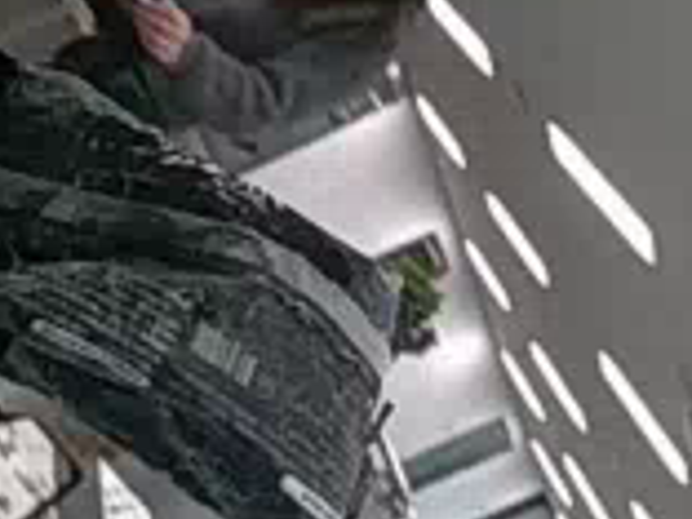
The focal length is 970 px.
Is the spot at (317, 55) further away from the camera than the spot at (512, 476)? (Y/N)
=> N
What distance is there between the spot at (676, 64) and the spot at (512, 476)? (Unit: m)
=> Approximately 5.19m
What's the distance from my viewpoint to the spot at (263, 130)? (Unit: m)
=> Approximately 1.60m
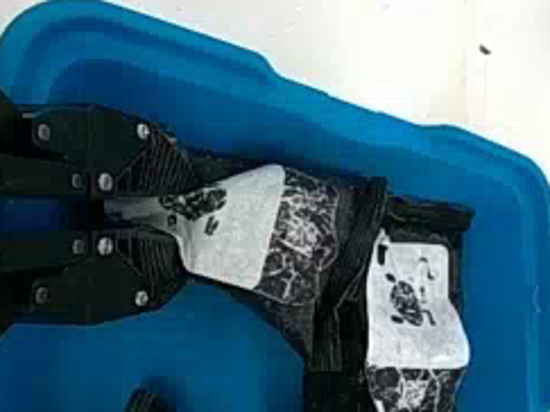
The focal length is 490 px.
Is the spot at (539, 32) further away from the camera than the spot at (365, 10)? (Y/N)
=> Y
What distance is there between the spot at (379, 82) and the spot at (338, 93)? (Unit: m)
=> Approximately 0.03m
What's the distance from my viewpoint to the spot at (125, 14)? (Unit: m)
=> Approximately 0.16m
